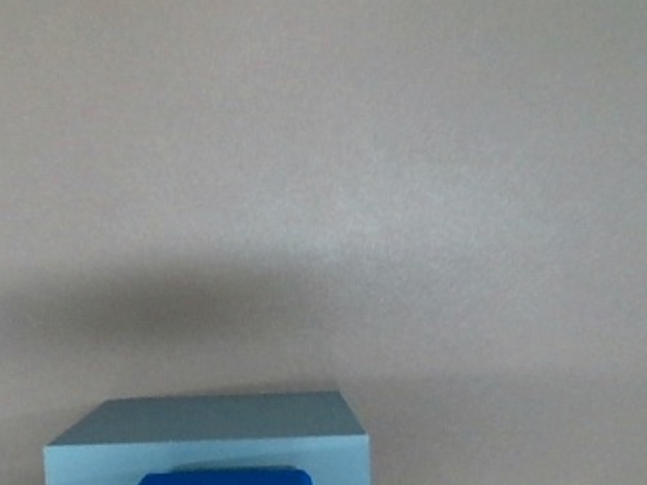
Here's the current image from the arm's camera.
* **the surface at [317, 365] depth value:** 11in
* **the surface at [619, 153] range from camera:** 12in
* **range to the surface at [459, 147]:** 12in
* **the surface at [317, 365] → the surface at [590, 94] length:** 6in
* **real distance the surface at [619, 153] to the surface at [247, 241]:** 6in
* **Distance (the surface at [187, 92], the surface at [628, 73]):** 7in
